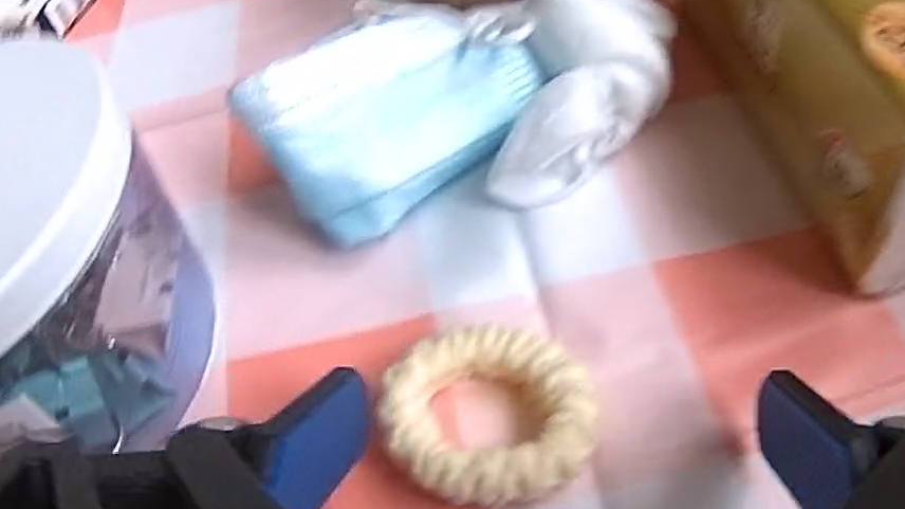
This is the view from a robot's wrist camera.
Tell me the distance between the cream scrunchie near (490, 475) and the blue face mask near (366, 122).
1. 19.0 cm
2. 13.2 cm
3. 9.2 cm
4. 6.4 cm
Answer: 3
How wide do my fingers need to spread to hold the blue face mask?
1. 4.8 cm
2. 8.5 cm
3. 2.7 cm
4. 1.5 cm
Answer: 1
Which one is more in the foreground, the blue face mask or the cream scrunchie?
1. the blue face mask
2. the cream scrunchie
Answer: 2
